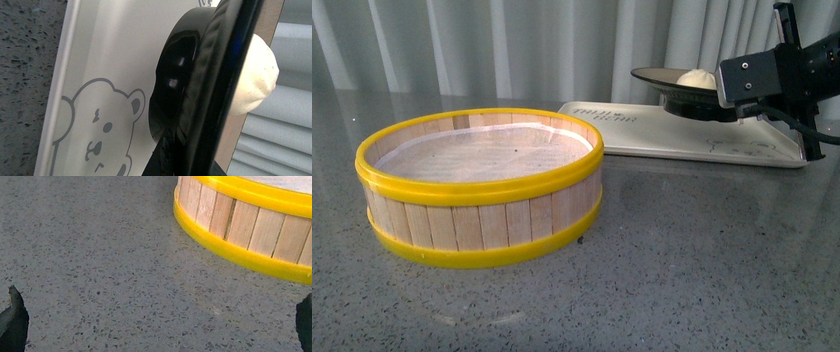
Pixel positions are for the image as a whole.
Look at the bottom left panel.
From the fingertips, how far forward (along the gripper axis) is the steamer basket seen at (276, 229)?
124 mm
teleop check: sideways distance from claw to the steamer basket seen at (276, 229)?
Right by 94 mm
